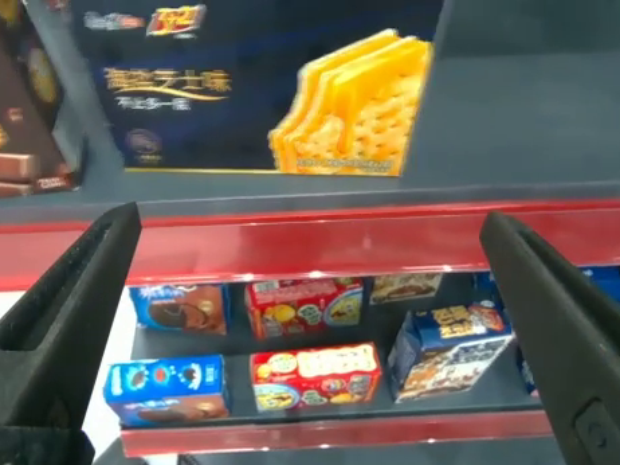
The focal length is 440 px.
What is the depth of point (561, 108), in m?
0.28
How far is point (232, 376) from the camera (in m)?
0.57
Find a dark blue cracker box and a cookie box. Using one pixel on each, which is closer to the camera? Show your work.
Dark blue cracker box: pixel (452, 340), depth ≈ 44.6 cm
Cookie box: pixel (294, 307), depth ≈ 56.2 cm
Depths: 44.6 < 56.2
Answer: dark blue cracker box
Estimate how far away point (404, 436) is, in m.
0.55
